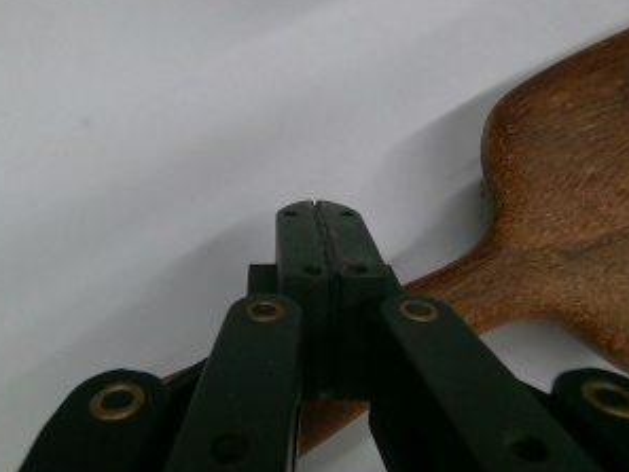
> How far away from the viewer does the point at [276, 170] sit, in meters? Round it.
0.13 meters
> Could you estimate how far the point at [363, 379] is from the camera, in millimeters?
80 millimeters
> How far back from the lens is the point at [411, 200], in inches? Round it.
5 inches
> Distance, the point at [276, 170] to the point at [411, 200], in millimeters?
41 millimeters
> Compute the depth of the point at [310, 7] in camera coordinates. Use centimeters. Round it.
15 centimeters
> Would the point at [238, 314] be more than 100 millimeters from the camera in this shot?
no
